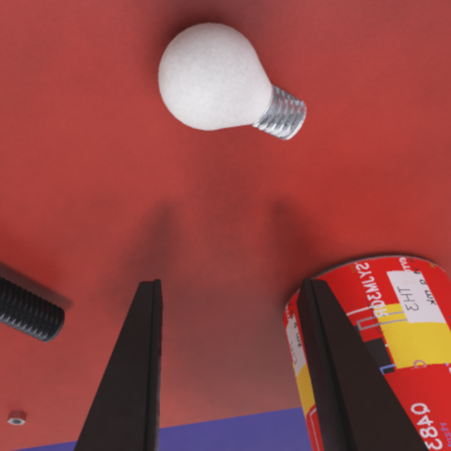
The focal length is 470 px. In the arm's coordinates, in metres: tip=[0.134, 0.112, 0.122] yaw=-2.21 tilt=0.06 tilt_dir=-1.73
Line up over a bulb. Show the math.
Bulb: at (224, 84)
Going straight down, the gripper lands at: (210, 153)
Error right in the image ≈ -0.001 m
Error up in the image ≈ 0.039 m
Image right, in the arm's axes = (cos(yaw), sin(yaw)) = (cos(-2.21), sin(-2.21)) = (-0.597, -0.803)
Image up, in the arm's axes = (-sin(yaw), cos(yaw)) = (0.803, -0.597)
Move = error right × image right + error up × image up = -0.001 × (-0.597, -0.803) + 0.039 × (0.803, -0.597) = (0.032, -0.022) m
Target = tip + move = (0.134, 0.112) + (0.032, -0.022) = (0.166, 0.090) m
Distance to move = √(0.032² + (-0.022)²) = 0.039 m
Lined up before moving (within 0.02 m)? 0.039 ≥ 0.02, so no
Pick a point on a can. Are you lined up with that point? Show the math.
Can: at (419, 354)
Going straight down, the gripper lands at: (210, 153)
Error right in the image ≈ 0.067 m
Error up in the image ≈ -0.052 m
Image right, in the arm's axes = (cos(yaw), sin(yaw)) = (cos(-2.21), sin(-2.21)) = (-0.597, -0.803)
Image up, in the arm's axes = (-sin(yaw), cos(yaw)) = (0.803, -0.597)
Move = error right × image right + error up × image up = 0.067 × (-0.597, -0.803) + (-0.052) × (0.803, -0.597) = (-0.082, -0.023) m
Target = tip + move = (0.134, 0.112) + (-0.082, -0.023) = (0.052, 0.089) m
Distance to move = √((-0.082)² + (-0.023)²) = 0.085 m
Lined up (within 0.02 m)? 0.085 ≥ 0.02, so no
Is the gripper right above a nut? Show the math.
Nut: at (17, 417)
Going straight down, the gripper lands at: (210, 153)
Error right in the image ≈ -0.113 m
Error up in the image ≈ -0.191 m
Image right, in the arm's axes = (cos(yaw), sin(yaw)) = (cos(-2.21), sin(-2.21)) = (-0.597, -0.803)
Image up, in the arm's axes = (-sin(yaw), cos(yaw)) = (0.803, -0.597)
Move = error right × image right + error up × image up = -0.113 × (-0.597, -0.803) + (-0.191) × (0.803, -0.597) = (-0.086, 0.205) m
Target = tip + move = (0.134, 0.112) + (-0.086, 0.205) = (0.048, 0.317) m
Distance to move = √((-0.086)² + 0.205²) = 0.222 m
Lined up (within 0.02 m)? 0.222 ≥ 0.02, so no
